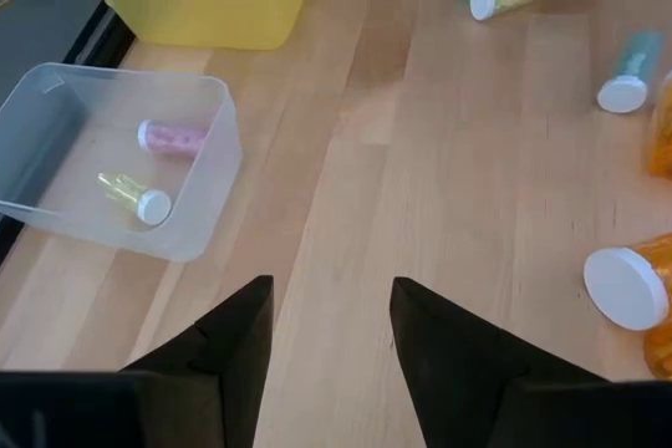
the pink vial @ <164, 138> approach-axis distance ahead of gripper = 24.4 cm
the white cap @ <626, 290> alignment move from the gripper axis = 16.6 cm right and 4.9 cm down
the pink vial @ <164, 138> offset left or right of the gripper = 12.1 cm left
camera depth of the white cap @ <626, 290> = 21.4 cm
